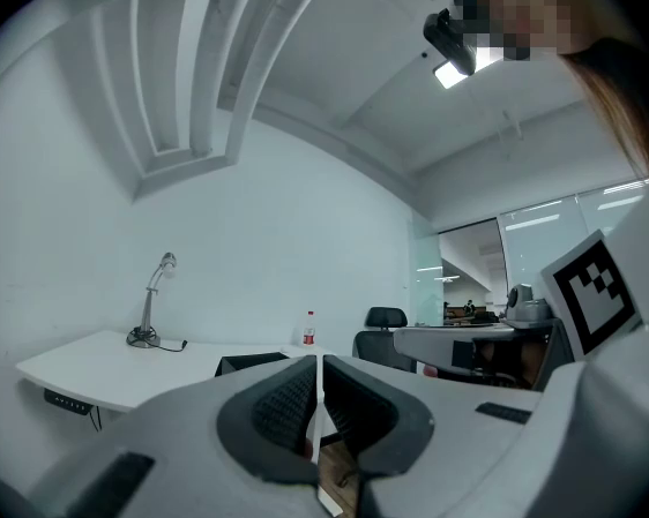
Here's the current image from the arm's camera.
Looking at the point at (430, 223) and the point at (374, 257), what sits nearer the lens is the point at (374, 257).
Along the viewing axis, the point at (275, 223) lies beyond the point at (181, 384) by 78 centimeters.
The real-world distance between the point at (374, 257) and the point at (270, 210) is approximately 101 centimeters.
From where the picture was taken, the point at (270, 210) is about 112 centimeters away.
Along the camera's viewing axis, the point at (206, 276) is 83 centimeters out.
The camera's distance to the point at (301, 227) comes out to 122 centimeters.
The point at (430, 223) lies at a distance from the point at (206, 276) of about 290 centimeters.
The segment joining the point at (275, 223) and the point at (181, 384) has a length of 99 centimeters.
